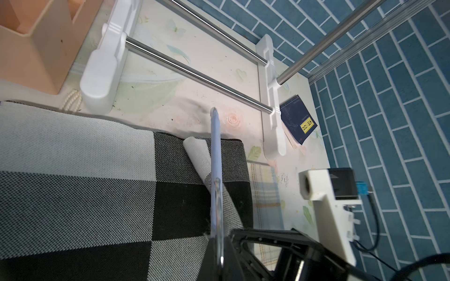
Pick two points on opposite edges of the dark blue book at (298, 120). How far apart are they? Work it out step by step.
True size ≈ 13.3 cm
Opposite edges: (285, 101), (308, 135)
Size in pixels = √((308 - 285)² + (135 - 101)²) = 41 px
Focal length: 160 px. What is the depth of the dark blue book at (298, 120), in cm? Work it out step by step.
Distance from the camera = focal length · true size / size in pixels = 160 · 13.3 / 41 = 51.9 cm
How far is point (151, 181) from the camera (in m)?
0.23
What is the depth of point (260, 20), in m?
0.50
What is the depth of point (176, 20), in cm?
37.1
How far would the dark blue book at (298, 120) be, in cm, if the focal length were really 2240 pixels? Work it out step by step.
Distance from the camera = focal length · true size / size in pixels = 2240 · 13.3 / 41 = 726.6 cm
